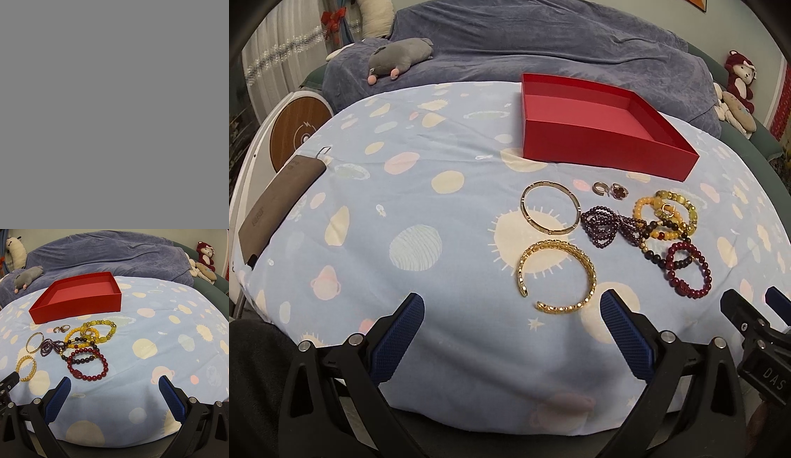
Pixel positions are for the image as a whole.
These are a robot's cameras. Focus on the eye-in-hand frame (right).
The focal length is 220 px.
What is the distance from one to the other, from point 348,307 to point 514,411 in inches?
5.69

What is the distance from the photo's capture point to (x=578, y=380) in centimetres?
11.0

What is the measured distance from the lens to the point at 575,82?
34.5 centimetres

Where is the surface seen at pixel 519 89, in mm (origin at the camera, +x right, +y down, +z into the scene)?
(19, -302, 401)

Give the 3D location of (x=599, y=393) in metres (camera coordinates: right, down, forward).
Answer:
(0.058, 0.107, 0.102)

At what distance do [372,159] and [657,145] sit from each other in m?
0.364

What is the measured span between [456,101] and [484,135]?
16.5 centimetres

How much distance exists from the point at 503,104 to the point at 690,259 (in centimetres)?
36.5

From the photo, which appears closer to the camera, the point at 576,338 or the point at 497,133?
the point at 576,338

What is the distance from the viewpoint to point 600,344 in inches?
4.89

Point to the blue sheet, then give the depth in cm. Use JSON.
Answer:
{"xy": [411, 198], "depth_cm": 19.9}

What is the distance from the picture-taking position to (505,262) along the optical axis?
0.531 feet

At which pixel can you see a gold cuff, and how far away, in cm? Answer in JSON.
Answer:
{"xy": [557, 276], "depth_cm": 15.5}

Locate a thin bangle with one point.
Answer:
(550, 212)

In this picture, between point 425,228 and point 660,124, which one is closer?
point 425,228

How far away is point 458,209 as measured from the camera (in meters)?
0.191

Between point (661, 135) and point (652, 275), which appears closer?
point (652, 275)

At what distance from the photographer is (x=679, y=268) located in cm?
15.7

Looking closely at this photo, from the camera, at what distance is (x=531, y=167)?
8.97 inches

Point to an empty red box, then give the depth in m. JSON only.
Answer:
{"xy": [598, 155], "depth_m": 0.225}

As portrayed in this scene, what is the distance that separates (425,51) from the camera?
0.847m
